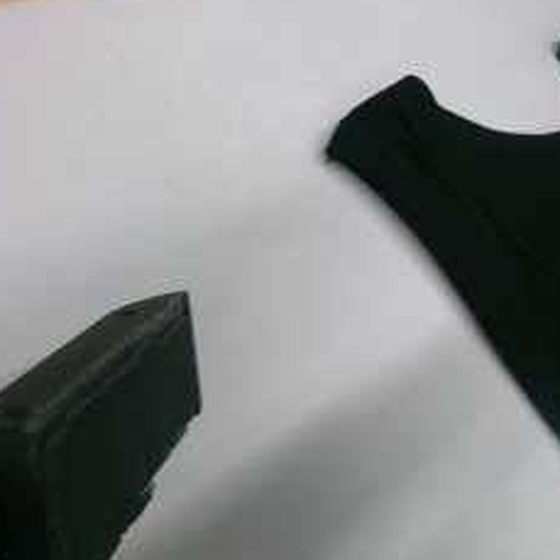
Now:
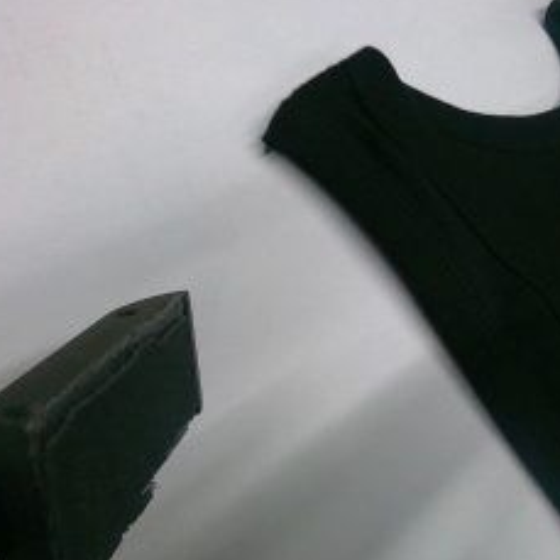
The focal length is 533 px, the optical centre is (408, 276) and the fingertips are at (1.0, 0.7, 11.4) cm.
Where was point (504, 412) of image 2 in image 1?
[527, 375]
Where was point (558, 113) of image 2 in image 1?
out of view
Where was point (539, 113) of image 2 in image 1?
[553, 132]
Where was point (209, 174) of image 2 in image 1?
[283, 179]
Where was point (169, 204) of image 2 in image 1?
[253, 202]
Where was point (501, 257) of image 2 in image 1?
[523, 251]
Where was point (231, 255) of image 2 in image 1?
[303, 244]
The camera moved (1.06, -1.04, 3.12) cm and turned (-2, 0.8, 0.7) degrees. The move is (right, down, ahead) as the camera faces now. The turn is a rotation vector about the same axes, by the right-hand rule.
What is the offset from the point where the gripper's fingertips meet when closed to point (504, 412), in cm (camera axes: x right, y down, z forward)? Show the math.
In image 1: (527, 375)
Lens distortion: small
Without the rotation = (527, 375) rotated by (2, -0.8, -0.7) degrees = (520, 354)
Shift in y = 354 − 412 = -58 px
Pixels from centre = 354 − 276 = 78 px
Depth = (focal length × move down − pixels from centre × move ahead) / shift = (533 × (-1.04) − 78 × 3.12) / (-58) = (-554.32 − 243.36) / (-58) = -797.68 / (-58) = 13.8 cm
Right of the camera = (x − centre x) × depth / focal length = (504 − 408) × 13.8 / 533 = 2.5 cm
Down from the camera = (y − centre y) × depth / focal length = (412 − 276) × 13.8 / 533 = 3.5 cm
Offset = (right, down, depth) − fingertips = (2.5, 3.5, 13.8) − (1.0, 0.7, 11.4) = (1.5, 2.8, 2.4) cm
Between the fingers? no
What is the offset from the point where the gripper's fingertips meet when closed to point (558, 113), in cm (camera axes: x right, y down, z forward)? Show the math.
In image 1: out of view, so can't triangulate
Depth by eye ≈ 20.5 cm
Right of the camera = (x − centre x) × depth / focal length = (558 − 408) × 20.5 / 533 = 5.8 cm
Down from the camera = (y − centre y) × depth / focal length = (113 − 276) × 20.5 / 533 = -6.3 cm
Offset = (right, down, depth) − fingertips = (5.8, -6.3, 20.5) − (1.0, 0.7, 11.4) = (4.8, -7.0, 9.1) cm
Between the fingers? no
